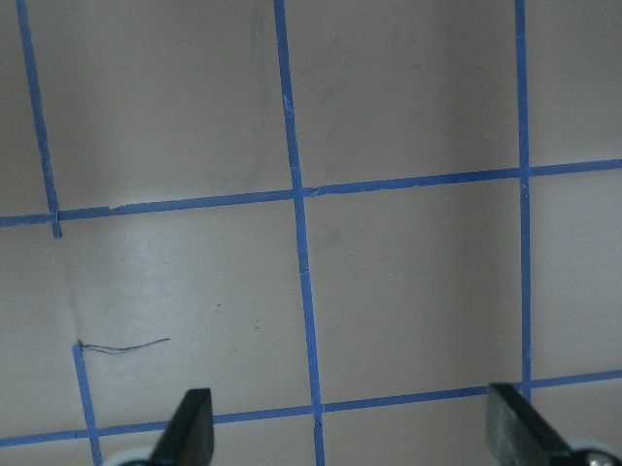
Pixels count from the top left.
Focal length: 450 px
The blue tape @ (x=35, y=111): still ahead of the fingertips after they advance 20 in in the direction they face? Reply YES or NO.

NO

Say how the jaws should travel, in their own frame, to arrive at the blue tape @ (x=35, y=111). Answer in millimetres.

Shift 286 mm left, 148 mm up and 293 mm forward.

